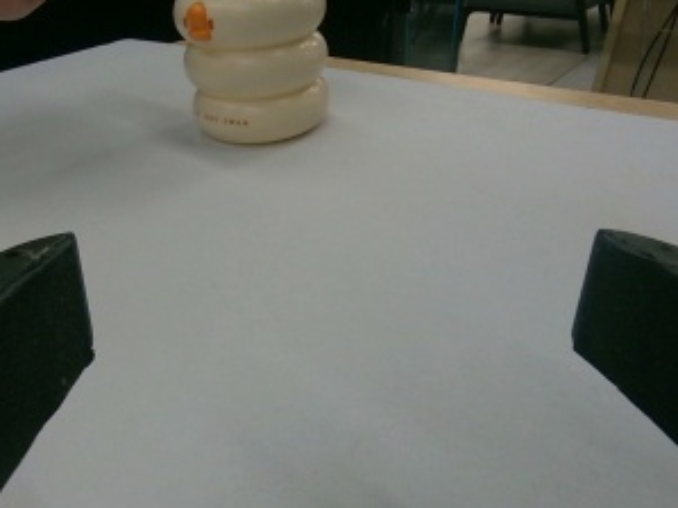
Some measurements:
The range from the camera to the spot at (486, 148) is 33.0 centimetres.
The spot at (377, 382) appears at a camera distance of 17.5 centimetres.
In camera coordinates, the spot at (187, 53) has a depth of 33.3 centimetres.
Relative to the camera, the spot at (436, 255) sits at a depth of 23.5 centimetres.
The camera is separated from the spot at (200, 488) by 14.3 centimetres.
Measured from the camera, the spot at (55, 191) is 30.2 centimetres away.
The z-distance from the camera to the spot at (604, 69) is 139.5 centimetres.
The vector from the spot at (604, 69) to the spot at (436, 255) has a length of 142.9 centimetres.
